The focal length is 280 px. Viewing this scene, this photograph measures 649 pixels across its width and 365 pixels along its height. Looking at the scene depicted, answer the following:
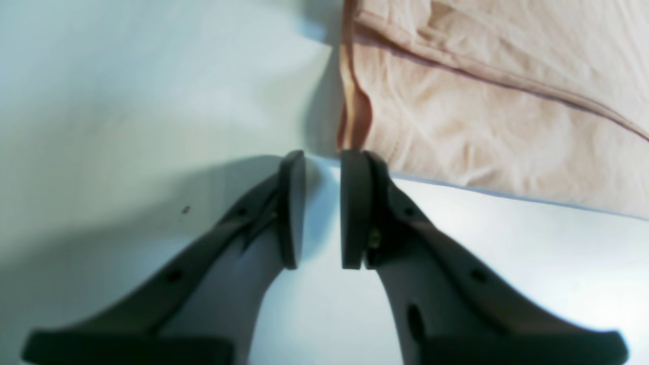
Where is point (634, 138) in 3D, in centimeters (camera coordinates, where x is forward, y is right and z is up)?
(20.0, 22.6, 3.5)

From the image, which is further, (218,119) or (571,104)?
(571,104)

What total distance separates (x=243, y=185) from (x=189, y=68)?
0.06 metres

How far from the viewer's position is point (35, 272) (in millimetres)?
104

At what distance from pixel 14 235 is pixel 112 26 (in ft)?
0.31

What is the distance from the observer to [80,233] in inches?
4.29

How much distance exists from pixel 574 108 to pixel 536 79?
4.4cm

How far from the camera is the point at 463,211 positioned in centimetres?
16.0

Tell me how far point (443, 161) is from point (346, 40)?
0.08 metres

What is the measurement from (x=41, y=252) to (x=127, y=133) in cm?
5.6

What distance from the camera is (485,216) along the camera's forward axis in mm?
164

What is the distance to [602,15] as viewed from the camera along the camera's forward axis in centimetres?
20.1

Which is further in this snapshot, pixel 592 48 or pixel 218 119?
pixel 592 48

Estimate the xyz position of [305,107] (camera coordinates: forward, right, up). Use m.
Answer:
(0.136, -0.012, 0.038)

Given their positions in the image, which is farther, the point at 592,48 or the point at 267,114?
the point at 592,48

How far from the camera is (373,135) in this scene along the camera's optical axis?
127 millimetres

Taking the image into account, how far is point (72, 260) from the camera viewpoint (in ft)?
0.35

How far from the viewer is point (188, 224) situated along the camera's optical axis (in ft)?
0.39

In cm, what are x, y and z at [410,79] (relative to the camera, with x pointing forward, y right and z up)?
(15.1, 4.4, 5.8)

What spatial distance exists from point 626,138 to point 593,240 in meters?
0.08

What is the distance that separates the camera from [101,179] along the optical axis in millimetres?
113
